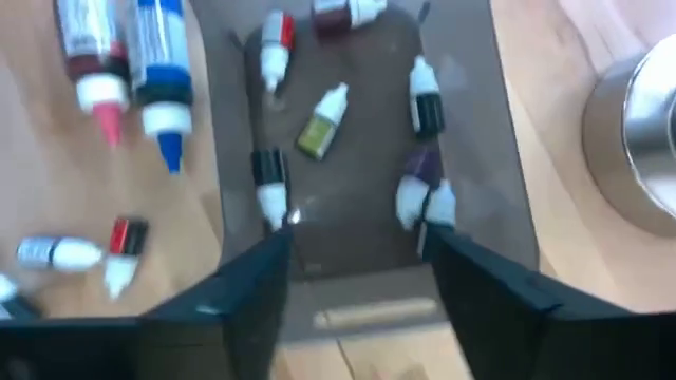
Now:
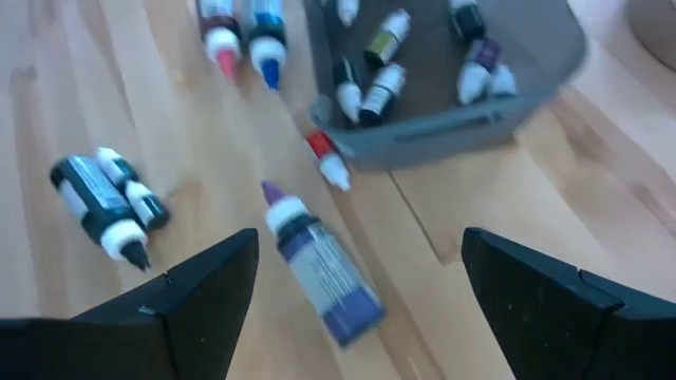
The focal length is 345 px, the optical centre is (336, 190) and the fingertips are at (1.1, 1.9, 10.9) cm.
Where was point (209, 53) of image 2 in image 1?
[83, 105]
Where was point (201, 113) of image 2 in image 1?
[79, 177]
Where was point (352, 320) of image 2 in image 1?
out of view
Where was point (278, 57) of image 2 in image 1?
[181, 129]
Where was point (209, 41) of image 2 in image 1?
[83, 91]
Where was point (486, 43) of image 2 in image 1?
[433, 155]
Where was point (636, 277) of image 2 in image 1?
out of view
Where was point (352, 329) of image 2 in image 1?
out of view
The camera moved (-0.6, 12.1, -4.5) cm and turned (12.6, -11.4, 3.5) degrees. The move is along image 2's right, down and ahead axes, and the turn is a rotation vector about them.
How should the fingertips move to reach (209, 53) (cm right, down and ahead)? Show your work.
In image 1: (83, 105)
Lens distortion: small
Corrected for the turn = (83, 105) rotated by (-12.6, 11.4, -3.5) degrees = (179, 199)
Shift in y = 199 - 53 = 146 px
Pixels from centre = 199 - 190 = 9 px
Depth = (focal length * move down - pixels from centre * move ahead) / shift = (345 * 12.1 - 9 * (-4.5)) / 146 = (4174.5 - (-40.5)) / 146 = 4215 / 146 = 28.9 cm
Right of the camera ≈ -10.7 cm
Down from the camera ≈ -11.6 cm
Offset = (right, down, depth) - fingertips = (-10.7, -11.6, 28.9) - (1.1, 1.9, 10.9) = (-11.8, -13.5, 18.0) cm
Would closing now pinch that exact spot? no
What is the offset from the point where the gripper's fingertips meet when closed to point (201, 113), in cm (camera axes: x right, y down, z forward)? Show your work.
In image 1: (79, 177)
Lens distortion: small
Corrected for the turn = (79, 177) rotated by (-12.6, 11.4, -3.5) degrees = (171, 263)
Shift in y = 263 - 113 = 150 px
Pixels from centre = 263 - 190 = 73 px
Depth = (focal length * move down - pixels from centre * move ahead) / shift = (345 * 12.1 - 73 * (-4.5)) / 150 = (4174.5 - (-328.5)) / 150 = 4503 / 150 = 30.0 cm
Right of the camera ≈ -11.9 cm
Down from the camera ≈ -6.8 cm
Offset = (right, down, depth) - fingertips = (-11.9, -6.8, 30.0) - (1.1, 1.9, 10.9) = (-13.0, -8.7, 19.1) cm
Would closing now pinch that exact spot? no
